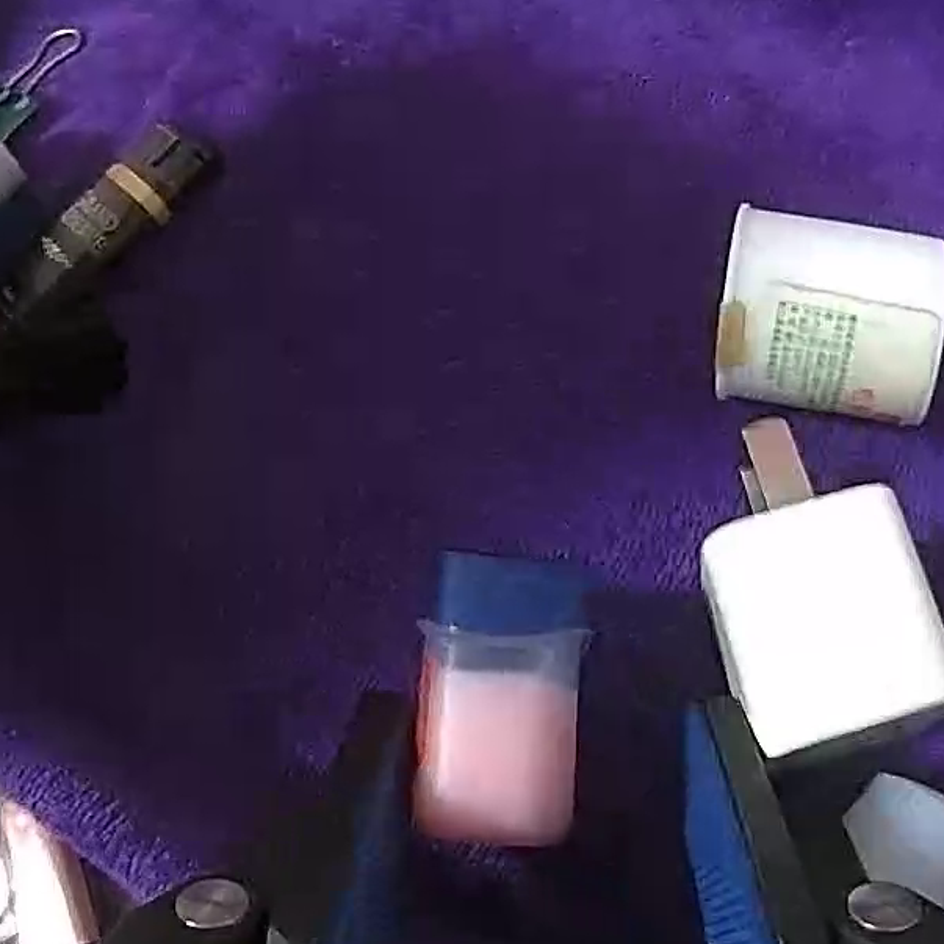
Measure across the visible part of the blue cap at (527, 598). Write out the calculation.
Actual size ≈ 1.6 cm
Edges: (439, 590), (582, 603)
Apparent size = √((582 − 439)² + (603 − 590)²) = 144 px
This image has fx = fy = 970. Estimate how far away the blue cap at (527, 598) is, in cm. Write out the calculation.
Distance from the camera = focal length × actual size / apparent size = 970 × 1.6 / 144 = 10.8 cm
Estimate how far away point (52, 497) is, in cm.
16.5
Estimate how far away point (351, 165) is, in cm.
18.6
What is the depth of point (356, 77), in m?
0.198
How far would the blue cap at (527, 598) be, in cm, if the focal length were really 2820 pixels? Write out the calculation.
Distance from the camera = focal length × actual size / apparent size = 2820 × 1.6 / 144 = 31.3 cm
